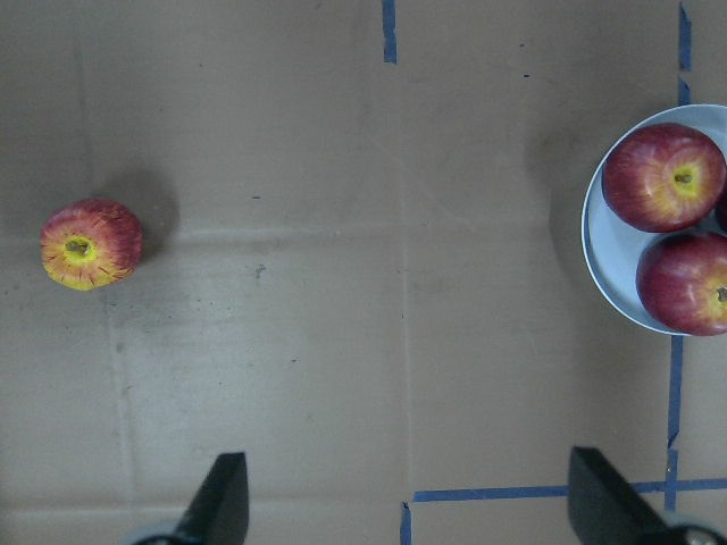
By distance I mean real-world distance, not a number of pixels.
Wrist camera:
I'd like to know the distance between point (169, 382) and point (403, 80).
roughly 317 mm
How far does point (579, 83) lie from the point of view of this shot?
Its depth is about 414 mm.
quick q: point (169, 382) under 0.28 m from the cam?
No
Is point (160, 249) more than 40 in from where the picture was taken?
No
